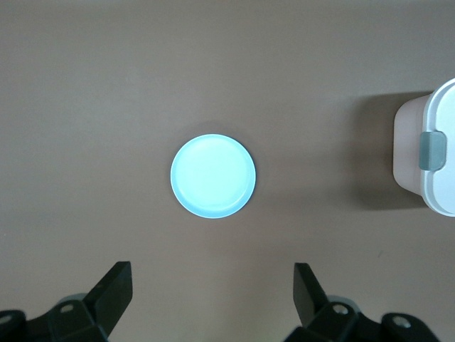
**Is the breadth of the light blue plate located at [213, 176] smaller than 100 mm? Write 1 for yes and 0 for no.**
0

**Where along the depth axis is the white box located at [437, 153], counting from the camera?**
approximately 454 mm

